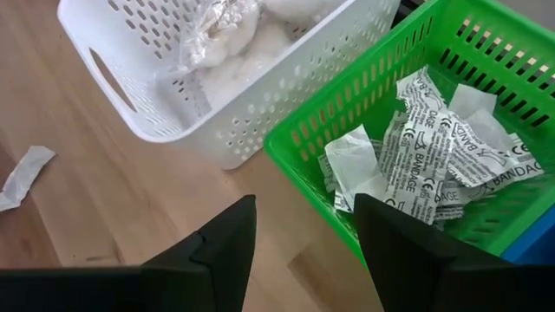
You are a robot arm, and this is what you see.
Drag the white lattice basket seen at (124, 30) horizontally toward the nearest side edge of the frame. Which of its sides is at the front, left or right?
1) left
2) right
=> 1
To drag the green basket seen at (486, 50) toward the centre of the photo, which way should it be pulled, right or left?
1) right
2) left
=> 2
